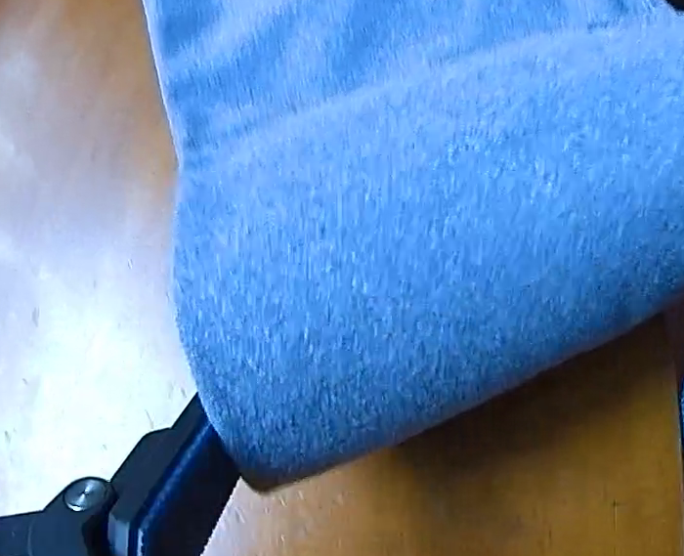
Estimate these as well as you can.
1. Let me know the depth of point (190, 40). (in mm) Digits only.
204
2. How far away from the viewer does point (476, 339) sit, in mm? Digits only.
105
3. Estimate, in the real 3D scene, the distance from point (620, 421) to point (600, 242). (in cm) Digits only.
7
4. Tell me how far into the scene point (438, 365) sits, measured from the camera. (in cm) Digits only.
11
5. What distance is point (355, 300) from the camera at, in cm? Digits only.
10
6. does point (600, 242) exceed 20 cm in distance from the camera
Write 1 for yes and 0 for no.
0
